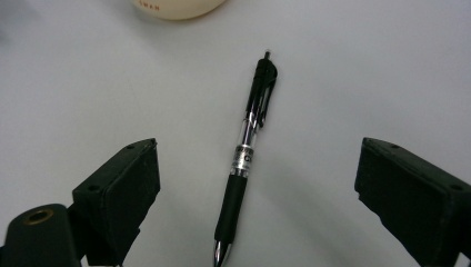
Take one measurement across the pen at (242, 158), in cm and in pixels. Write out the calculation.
Physical size: about 1.1 cm
Endpoints: (234, 156), (252, 161)
Apparent size = sqrt((252 - 234)^2 + (161 - 156)^2) = 19 px
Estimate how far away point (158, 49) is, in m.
0.20
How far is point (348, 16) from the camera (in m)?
0.19
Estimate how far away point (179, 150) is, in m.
0.16
